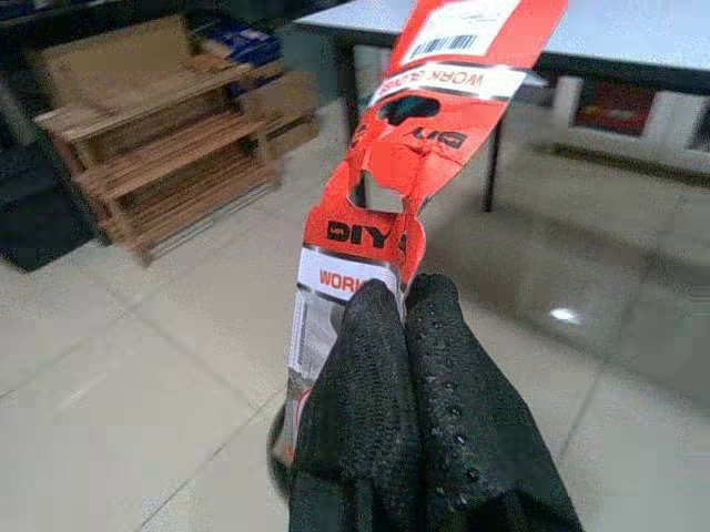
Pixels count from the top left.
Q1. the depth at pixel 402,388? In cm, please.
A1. Approximately 6.2cm.

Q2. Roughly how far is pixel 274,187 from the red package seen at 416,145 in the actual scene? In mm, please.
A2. Close to 1469mm.

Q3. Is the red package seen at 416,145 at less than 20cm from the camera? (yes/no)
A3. Yes

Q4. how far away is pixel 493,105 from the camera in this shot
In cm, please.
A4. 9.4cm from the camera.

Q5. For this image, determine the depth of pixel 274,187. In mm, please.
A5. It's 1518mm away.

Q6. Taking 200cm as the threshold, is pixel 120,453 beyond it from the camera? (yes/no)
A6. No

